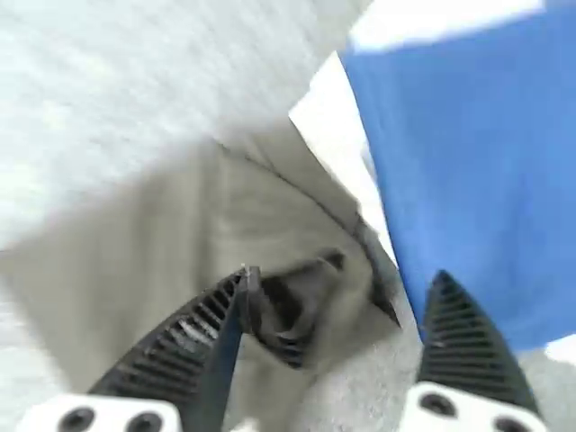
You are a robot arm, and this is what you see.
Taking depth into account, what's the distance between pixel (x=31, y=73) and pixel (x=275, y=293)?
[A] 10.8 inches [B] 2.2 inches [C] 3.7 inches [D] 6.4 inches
[D]
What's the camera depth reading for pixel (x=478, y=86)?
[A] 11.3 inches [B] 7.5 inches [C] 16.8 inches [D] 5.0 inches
[B]
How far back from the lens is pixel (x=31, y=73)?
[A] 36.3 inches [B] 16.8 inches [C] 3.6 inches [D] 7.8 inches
[D]
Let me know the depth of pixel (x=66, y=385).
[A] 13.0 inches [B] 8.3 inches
[B]
